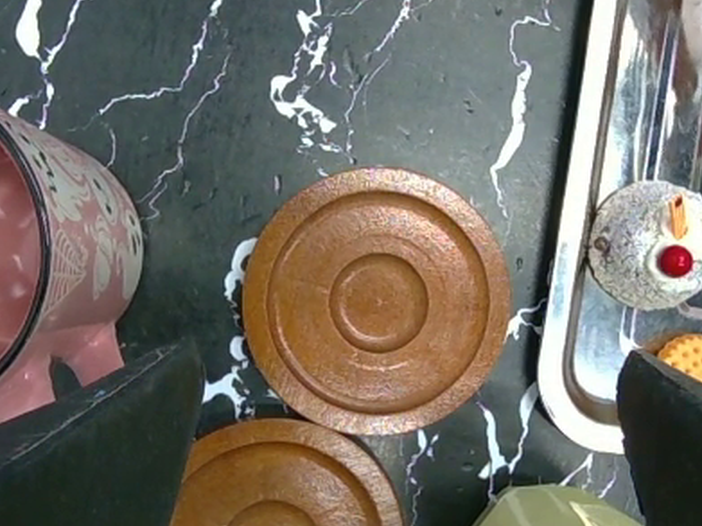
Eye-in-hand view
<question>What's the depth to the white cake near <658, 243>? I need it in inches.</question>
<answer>10.7 inches</answer>
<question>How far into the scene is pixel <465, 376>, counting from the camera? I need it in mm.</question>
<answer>288 millimeters</answer>
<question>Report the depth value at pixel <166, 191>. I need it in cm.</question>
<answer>28.9 centimeters</answer>
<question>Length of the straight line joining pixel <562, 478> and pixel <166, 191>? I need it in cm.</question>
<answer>20.9 centimeters</answer>
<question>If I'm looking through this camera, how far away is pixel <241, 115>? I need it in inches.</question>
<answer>11.5 inches</answer>
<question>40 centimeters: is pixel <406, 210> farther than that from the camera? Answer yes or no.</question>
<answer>no</answer>
